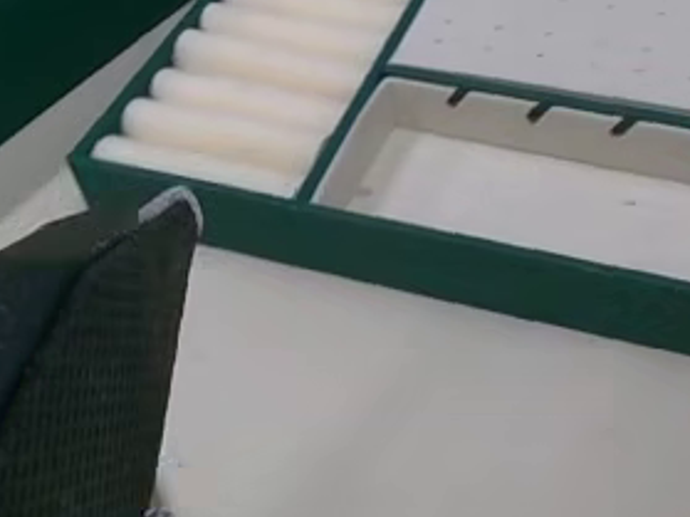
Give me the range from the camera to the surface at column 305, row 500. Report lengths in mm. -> 205 millimeters.
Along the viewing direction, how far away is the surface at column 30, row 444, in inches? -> 2.6 inches.
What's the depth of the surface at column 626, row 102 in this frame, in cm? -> 24.0 centimeters.
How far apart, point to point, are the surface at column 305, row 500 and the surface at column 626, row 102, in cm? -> 12.3 centimeters.
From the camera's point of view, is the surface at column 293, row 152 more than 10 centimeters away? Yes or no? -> Yes.
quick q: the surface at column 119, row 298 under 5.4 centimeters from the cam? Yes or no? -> No.
